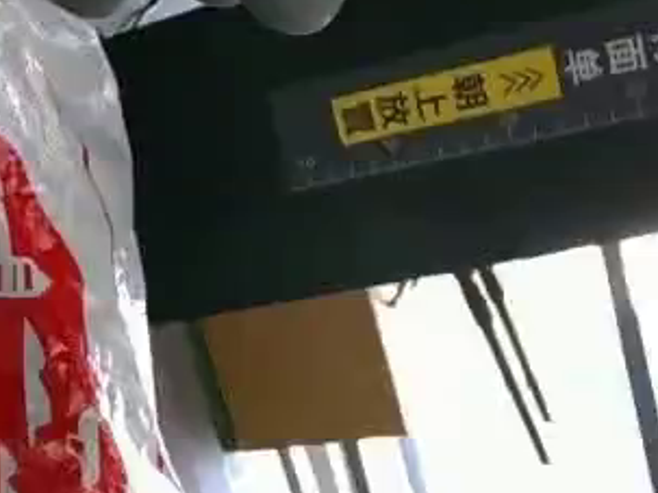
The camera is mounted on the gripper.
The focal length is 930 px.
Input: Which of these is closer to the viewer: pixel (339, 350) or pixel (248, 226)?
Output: pixel (248, 226)
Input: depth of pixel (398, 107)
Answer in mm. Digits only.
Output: 438
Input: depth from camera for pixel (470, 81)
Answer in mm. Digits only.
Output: 430
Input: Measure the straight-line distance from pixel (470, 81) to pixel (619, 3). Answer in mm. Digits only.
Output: 64
